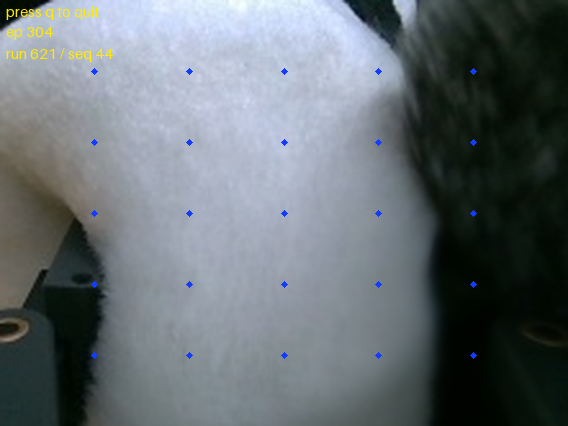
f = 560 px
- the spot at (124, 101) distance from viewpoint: 0.078 m.
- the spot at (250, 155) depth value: 0.078 m.
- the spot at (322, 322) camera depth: 0.075 m.
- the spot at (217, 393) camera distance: 0.072 m.
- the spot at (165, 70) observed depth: 0.078 m.
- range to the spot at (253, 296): 0.074 m.
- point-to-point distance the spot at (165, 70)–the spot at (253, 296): 0.034 m.
